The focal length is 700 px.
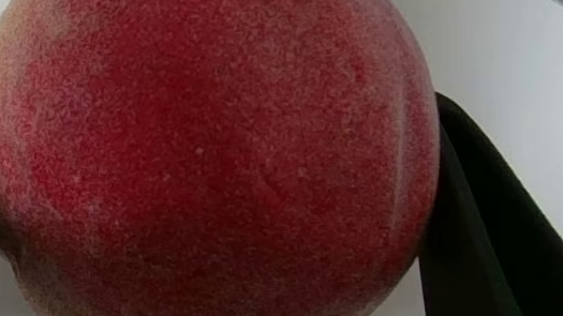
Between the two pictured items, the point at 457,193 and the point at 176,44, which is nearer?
the point at 176,44

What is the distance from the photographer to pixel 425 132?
0.360ft

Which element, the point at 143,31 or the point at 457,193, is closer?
the point at 143,31

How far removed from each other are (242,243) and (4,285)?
0.09 meters

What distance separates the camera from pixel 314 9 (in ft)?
0.32

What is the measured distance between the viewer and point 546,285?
0.350 feet

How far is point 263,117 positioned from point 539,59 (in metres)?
0.12

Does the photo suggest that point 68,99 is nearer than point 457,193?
Yes

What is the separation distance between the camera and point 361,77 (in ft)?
0.32

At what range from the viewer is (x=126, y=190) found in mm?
90

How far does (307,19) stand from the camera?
0.318ft

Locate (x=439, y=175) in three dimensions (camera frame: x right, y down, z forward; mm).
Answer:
(24, 3, 117)

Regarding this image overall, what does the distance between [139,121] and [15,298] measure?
0.09m

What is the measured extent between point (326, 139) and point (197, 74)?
0.063 ft

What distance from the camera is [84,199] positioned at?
3.55 inches

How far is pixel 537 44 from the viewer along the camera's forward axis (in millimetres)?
193

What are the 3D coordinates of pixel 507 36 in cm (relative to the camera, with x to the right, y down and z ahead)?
(5.5, -3.1, 19.2)

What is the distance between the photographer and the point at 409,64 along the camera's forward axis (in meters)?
0.11

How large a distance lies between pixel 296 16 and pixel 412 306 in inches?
3.92

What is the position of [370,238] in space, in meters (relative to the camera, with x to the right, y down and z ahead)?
(0.011, 0.011, 0.100)
